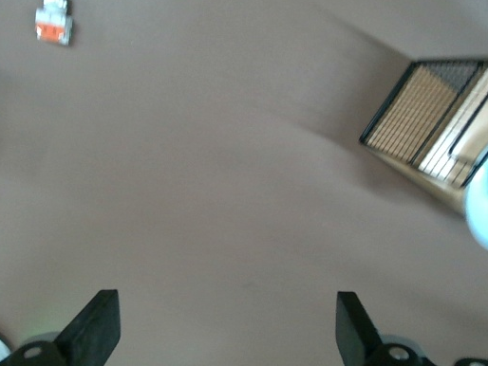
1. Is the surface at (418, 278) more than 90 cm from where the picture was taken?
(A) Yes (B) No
B
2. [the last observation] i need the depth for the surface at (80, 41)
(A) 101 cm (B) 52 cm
B
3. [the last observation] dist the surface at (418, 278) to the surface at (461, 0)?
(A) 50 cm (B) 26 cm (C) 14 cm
A
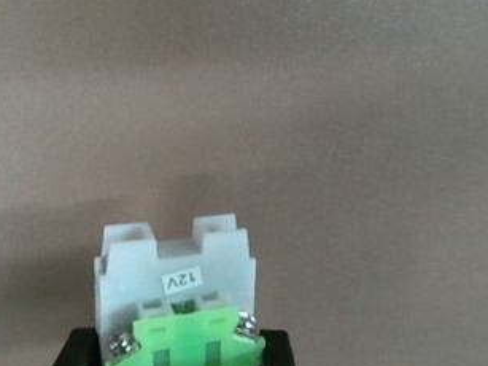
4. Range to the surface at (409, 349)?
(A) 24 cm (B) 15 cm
A
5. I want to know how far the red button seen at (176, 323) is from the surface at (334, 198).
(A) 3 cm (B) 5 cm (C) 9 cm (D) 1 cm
C
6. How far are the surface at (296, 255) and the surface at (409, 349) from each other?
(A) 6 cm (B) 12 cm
A
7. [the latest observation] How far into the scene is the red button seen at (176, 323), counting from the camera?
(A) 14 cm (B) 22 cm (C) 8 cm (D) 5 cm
A
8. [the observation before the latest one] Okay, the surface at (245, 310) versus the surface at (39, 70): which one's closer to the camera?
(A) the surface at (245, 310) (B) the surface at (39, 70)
B
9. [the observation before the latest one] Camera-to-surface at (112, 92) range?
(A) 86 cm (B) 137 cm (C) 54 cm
C
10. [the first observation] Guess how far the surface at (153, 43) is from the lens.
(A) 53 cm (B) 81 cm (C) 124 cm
A
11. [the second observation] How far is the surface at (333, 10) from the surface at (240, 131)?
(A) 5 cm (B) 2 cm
A
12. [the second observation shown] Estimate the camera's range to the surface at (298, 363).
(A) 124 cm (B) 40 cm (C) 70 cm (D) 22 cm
D
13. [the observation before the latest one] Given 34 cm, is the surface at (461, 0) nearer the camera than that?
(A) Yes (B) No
B
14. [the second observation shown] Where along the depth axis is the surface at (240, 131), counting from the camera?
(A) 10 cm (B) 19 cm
B
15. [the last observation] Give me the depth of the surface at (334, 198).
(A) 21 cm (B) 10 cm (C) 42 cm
A
